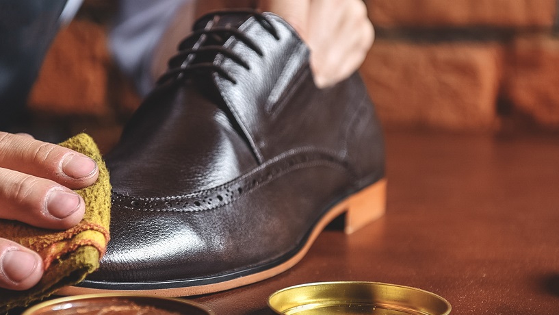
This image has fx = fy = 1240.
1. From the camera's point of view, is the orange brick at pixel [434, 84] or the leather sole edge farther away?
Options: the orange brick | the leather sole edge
the orange brick
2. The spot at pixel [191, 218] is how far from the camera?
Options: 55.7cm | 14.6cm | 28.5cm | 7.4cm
55.7cm
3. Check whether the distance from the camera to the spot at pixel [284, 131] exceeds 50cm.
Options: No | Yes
Yes
